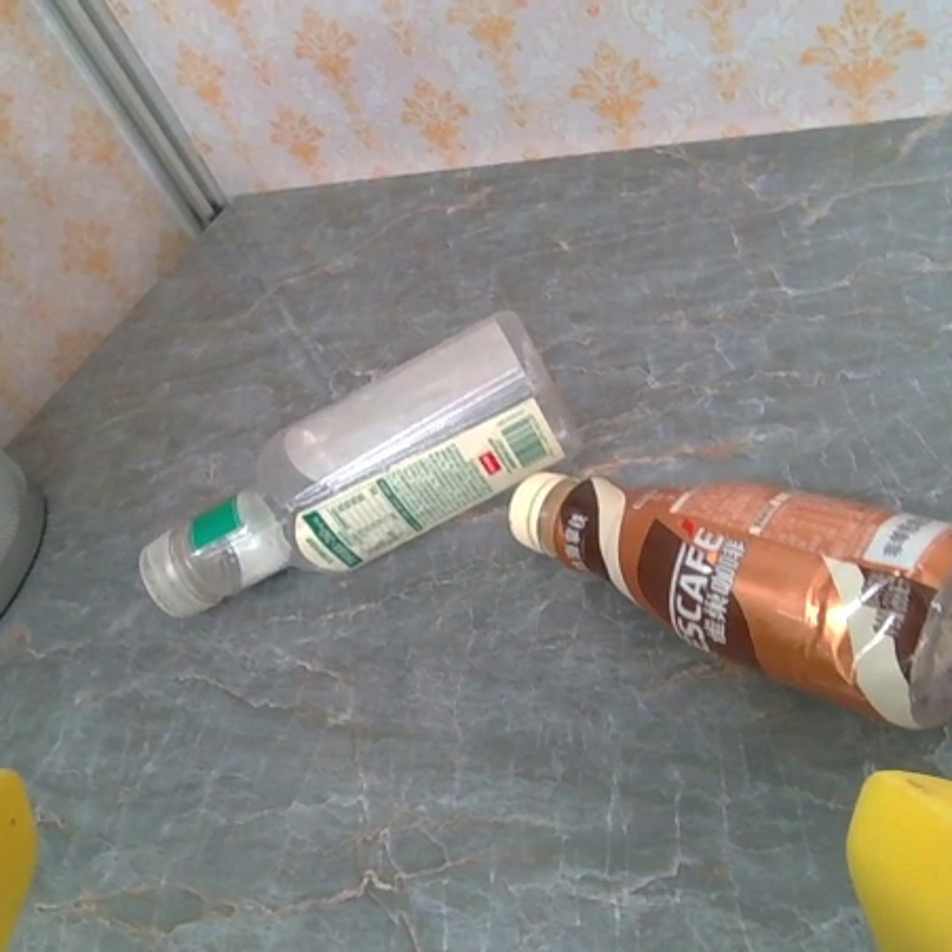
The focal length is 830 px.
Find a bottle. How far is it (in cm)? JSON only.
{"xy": [469, 416], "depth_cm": 33.1}
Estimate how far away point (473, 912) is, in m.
0.26
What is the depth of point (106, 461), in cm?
53.3
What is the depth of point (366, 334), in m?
0.51
